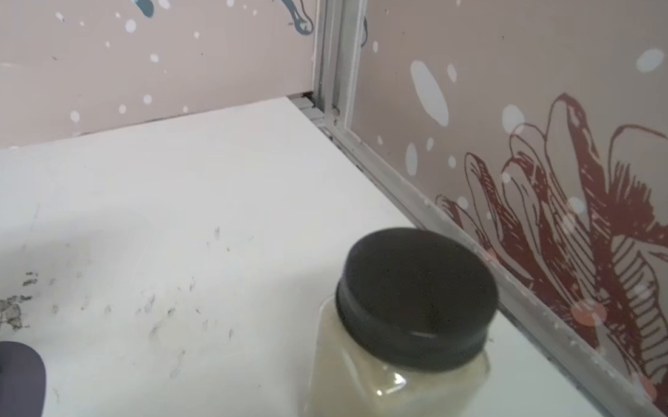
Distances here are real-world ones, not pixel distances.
Between the spot at 33,260 and the spot at 665,121, what's the distance? Roughly 37.5 cm.
Work out which of the spot at 665,121 and the spot at 564,231 is closer to the camera. The spot at 665,121.
When you look at this photo, can you tell me which of the two, the spot at 585,330 or the spot at 33,260, is positioned farther away from the camera that took it? The spot at 585,330.
If you measured from the camera, would the spot at 349,164 or the spot at 665,170 be closer? The spot at 665,170.
